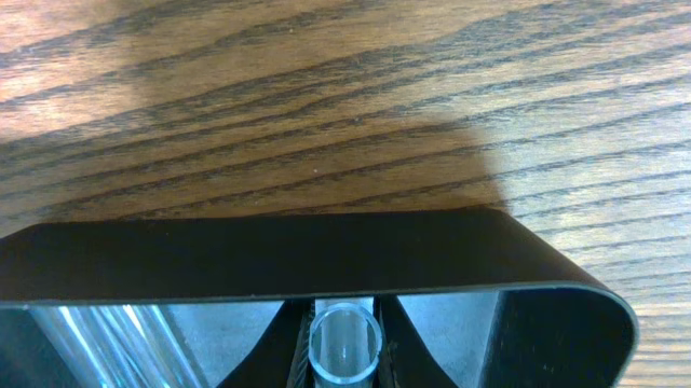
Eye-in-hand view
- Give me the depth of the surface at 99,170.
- Close to 0.105 m.
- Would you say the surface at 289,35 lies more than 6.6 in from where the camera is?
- no
